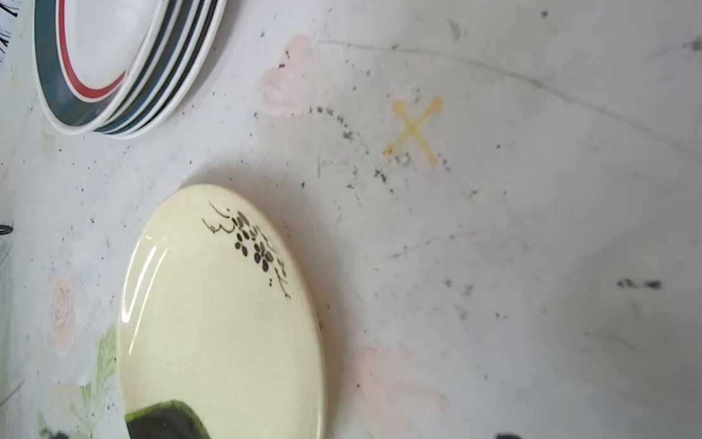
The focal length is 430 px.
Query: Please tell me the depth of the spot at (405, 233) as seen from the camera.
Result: Close to 153 mm.
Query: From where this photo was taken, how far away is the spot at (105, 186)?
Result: Depth: 283 mm.
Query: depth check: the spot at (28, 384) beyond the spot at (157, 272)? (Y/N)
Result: Y
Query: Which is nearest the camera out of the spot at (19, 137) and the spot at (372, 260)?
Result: I'd say the spot at (372, 260).
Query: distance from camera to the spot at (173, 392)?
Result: 218 mm, roughly.
